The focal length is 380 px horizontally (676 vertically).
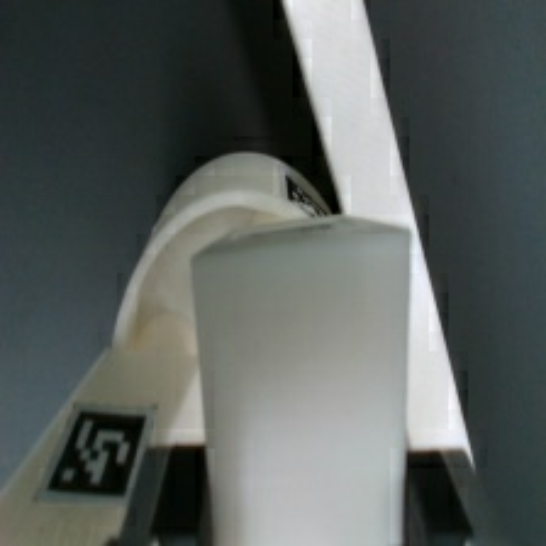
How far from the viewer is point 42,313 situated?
0.541 feet

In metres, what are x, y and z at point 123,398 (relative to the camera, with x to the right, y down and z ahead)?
(-0.047, 0.022, 0.119)

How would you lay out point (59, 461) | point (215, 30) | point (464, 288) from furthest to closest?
point (464, 288) > point (215, 30) > point (59, 461)

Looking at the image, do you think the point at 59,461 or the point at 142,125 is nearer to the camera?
the point at 59,461

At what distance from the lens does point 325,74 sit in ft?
0.395

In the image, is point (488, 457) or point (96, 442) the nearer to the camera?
point (96, 442)

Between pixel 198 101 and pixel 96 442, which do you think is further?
pixel 198 101

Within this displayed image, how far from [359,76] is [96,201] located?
0.349 feet

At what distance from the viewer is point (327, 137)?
0.409ft

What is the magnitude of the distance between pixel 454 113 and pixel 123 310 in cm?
13.4

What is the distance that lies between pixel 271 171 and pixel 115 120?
6.8 cm

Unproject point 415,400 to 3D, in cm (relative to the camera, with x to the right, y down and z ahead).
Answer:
(5.3, 2.8, 14.8)

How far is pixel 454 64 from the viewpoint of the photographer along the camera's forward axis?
0.496 ft

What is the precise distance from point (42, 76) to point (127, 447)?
9.1 centimetres

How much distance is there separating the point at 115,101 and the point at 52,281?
0.053 meters

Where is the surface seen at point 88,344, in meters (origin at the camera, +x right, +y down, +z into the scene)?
(-0.082, 0.019, 0.169)

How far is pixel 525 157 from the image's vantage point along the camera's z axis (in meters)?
0.160

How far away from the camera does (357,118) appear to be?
0.124 meters

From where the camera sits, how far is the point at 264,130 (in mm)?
153

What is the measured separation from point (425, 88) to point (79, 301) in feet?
0.495

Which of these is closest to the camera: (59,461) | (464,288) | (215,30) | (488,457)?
(59,461)

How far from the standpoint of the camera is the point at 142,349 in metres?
0.135

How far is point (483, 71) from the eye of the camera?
0.499ft
